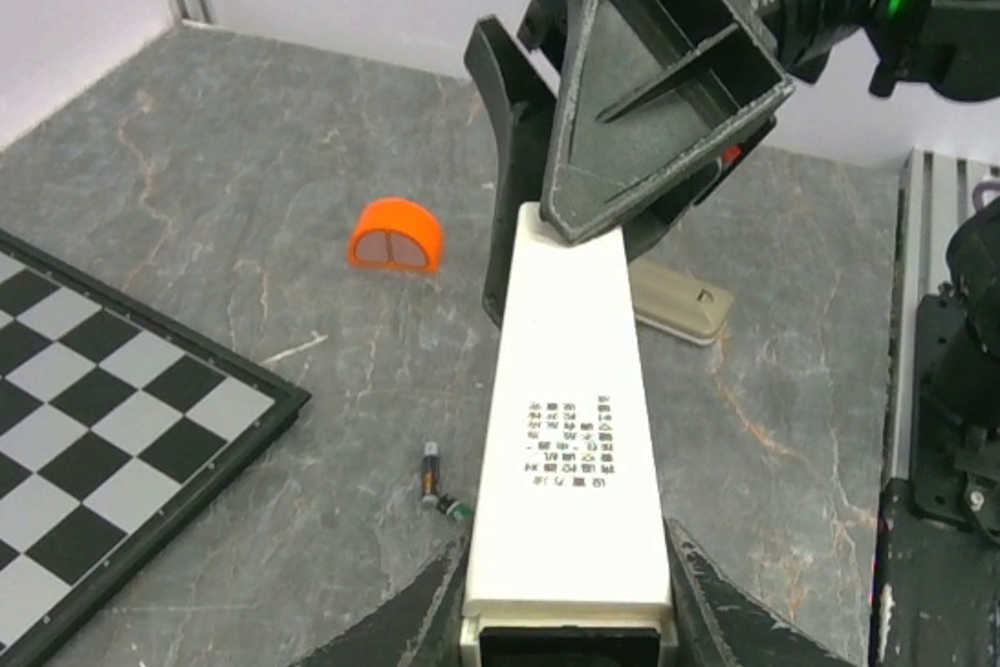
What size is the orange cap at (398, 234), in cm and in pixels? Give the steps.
Real size ≈ 6.1 cm
Edge pixels: (353, 230), (443, 238)
Apparent size = sqrt((443 - 353)^2 + (238 - 230)^2) = 90 px
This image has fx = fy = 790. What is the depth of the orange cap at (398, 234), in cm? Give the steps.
Distance = focal length * real size / apparent size = 790 * 6.1 / 90 = 53.5 cm
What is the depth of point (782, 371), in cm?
53.4
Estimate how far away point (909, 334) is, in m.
0.557
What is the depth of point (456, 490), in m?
0.458
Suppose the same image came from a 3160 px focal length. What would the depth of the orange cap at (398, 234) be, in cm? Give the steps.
Distance = focal length * real size / apparent size = 3160 * 6.1 / 90 = 214.2 cm
